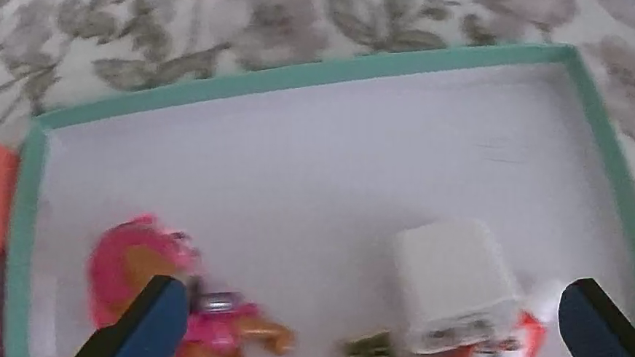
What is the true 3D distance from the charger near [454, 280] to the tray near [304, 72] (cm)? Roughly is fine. Best guess: 11 cm.
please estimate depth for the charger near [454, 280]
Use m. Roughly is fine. Roughly 0.15 m from the viewpoint.
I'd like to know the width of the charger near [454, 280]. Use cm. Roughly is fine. My estimate is 4 cm.
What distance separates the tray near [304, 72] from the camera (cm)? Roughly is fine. I'd estimate 20 cm.
